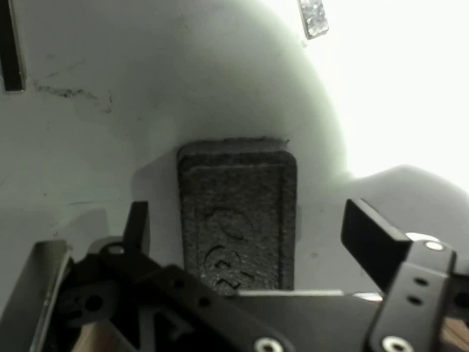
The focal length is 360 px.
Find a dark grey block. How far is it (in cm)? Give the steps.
Pixel: (237, 172)
Endpoints: (181, 216), (294, 216)
Size in pixels = 294 − 181 = 113 px
Physical size ≈ 4.6 cm
Distance from the camera = focal length × physical size ÷ size in pixels = 360 × 4.6 ÷ 113 = 14.7 cm
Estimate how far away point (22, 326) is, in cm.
8.1
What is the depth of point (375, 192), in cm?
17.5
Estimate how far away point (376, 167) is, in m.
0.17
